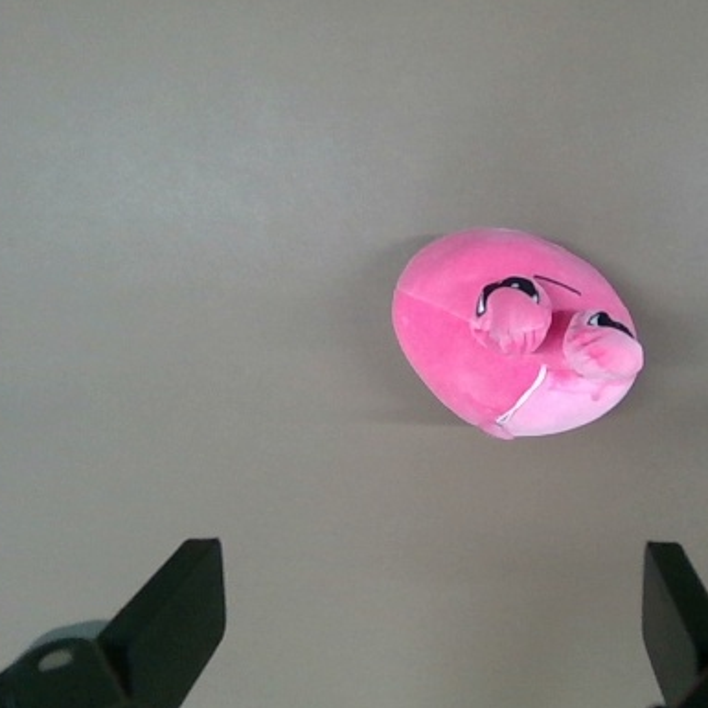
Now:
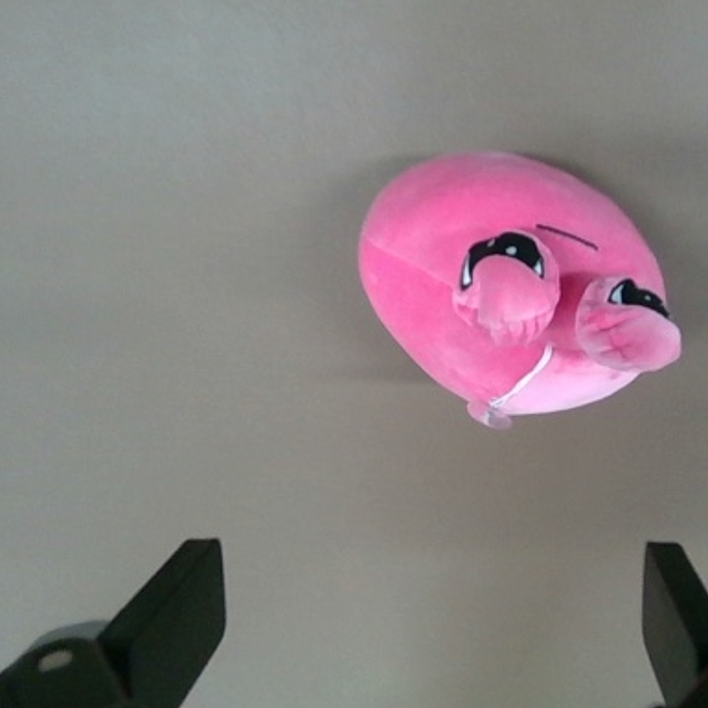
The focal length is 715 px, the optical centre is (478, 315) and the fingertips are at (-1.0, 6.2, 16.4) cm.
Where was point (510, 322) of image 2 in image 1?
[514, 333]
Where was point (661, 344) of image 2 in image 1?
[628, 354]
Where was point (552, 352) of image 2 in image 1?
[546, 372]
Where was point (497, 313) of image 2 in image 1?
[505, 326]
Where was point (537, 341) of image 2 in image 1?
[535, 358]
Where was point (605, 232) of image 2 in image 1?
[587, 284]
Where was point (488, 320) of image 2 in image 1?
[498, 333]
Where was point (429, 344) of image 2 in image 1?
[448, 373]
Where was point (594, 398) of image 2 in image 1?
[581, 420]
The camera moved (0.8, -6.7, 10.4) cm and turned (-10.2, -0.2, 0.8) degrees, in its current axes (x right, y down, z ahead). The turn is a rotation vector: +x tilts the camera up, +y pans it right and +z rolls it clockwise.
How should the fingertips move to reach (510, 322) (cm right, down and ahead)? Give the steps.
In image 1: (514, 333)
Lens distortion: small
Corrected for the turn = (514, 333) rotated by (10.2, 0.2, -0.8) degrees = (516, 204)
Parallax in y = 204 - 322 = -118 px
Pixels from centre = 204 - 315 = -111 px
Depth = (focal length * move down - pixels from centre * move ahead) / parallax = (715 * (-6.7) - (-111) * 10.4) / (-118) = (-4790.5 - (-1154.4)) / (-118) = -3636.1 / (-118) = 30.8 cm
Right of the camera = (x - centre x) * depth / focal length = (510 - 478) * 30.8 / 715 = 1.4 cm
Down from the camera = (y - centre y) * depth / focal length = (322 - 315) * 30.8 / 715 = 0.3 cm
From the fingertips = (right, down, depth) - fingertips = (1.4, 0.3, 30.8) - (-1.0, 6.2, 16.4) = (2.4, -5.9, 14.4) cm
If I closed now, would that point be between the fingertips? no
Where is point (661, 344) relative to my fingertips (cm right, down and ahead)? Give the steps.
In image 1: (628, 354)
Lens distortion: small
Corrected for the turn = (628, 354) rotated by (10.2, 0.2, -0.8) degrees = (631, 224)
Parallax in y = 224 - 344 = -120 px
Pixels from centre = 224 - 315 = -91 px
Depth = (focal length * move down - pixels from centre * move ahead) / parallax = (715 * (-6.7) - (-91) * 10.4) / (-120) = (-4790.5 - (-946.4)) / (-120) = -3844.1 / (-120) = 32.0 cm
Right of the camera = (x - centre x) * depth / focal length = (661 - 478) * 32.0 / 715 = 8.2 cm
Down from the camera = (y - centre y) * depth / focal length = (344 - 315) * 32.0 / 715 = 1.3 cm
From the fingertips = (right, down, depth) - fingertips = (8.2, 1.3, 32.0) - (-1.0, 6.2, 16.4) = (9.2, -4.9, 15.6) cm
If I closed now, would that point be between the fingertips? no
